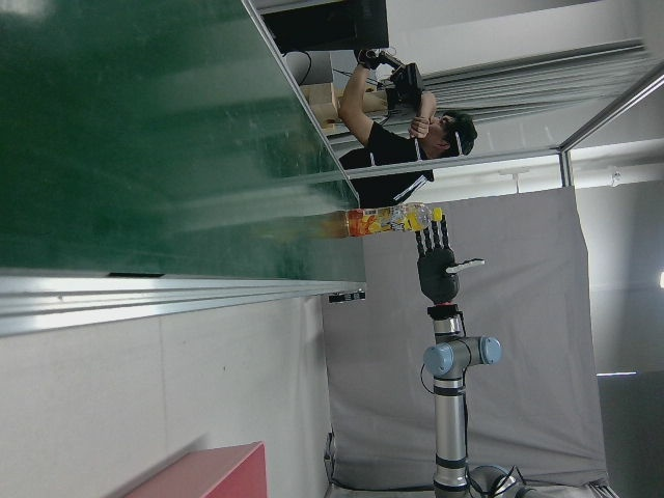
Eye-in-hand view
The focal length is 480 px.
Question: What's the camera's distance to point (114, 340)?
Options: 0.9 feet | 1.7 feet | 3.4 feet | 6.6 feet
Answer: 1.7 feet

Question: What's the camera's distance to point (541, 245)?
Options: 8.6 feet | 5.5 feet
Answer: 5.5 feet

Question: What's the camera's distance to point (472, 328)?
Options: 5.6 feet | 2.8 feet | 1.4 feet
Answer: 5.6 feet

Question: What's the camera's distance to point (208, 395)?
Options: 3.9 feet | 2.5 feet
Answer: 2.5 feet

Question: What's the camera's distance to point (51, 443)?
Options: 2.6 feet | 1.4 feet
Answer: 1.4 feet

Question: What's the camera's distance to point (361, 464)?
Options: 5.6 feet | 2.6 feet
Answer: 5.6 feet

